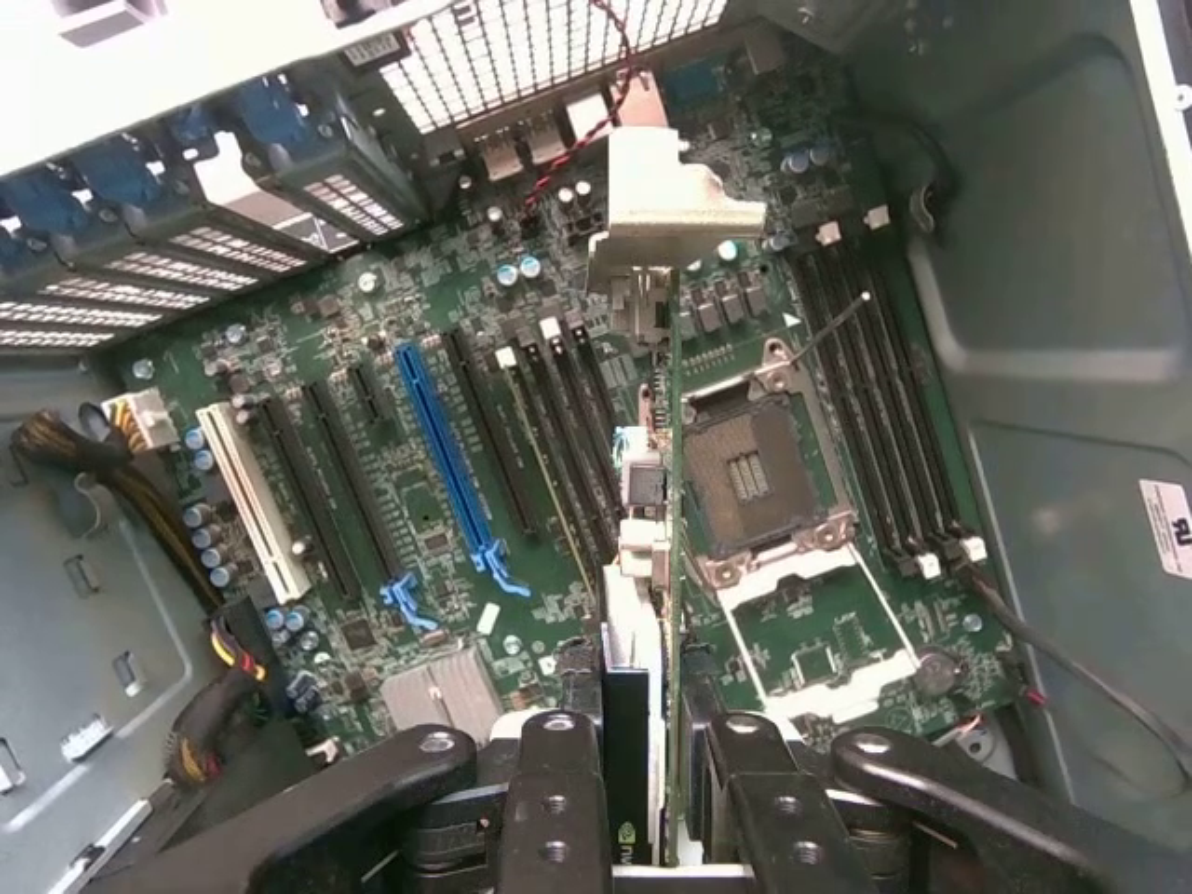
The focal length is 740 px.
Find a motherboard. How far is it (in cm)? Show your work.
Position in the image: (429, 399)
Edge pixels: (269, 627), (927, 347)
Apparent span = √((927 − 269)² + (627 − 347)²) = 715 px
Actual span ≈ 30.3 cm
Depth = focal length × actual span ÷ apparent span = 740 × 30.3 ÷ 715 = 31.4 cm
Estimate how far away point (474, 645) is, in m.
0.319
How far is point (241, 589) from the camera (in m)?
0.313
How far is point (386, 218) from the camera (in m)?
0.268
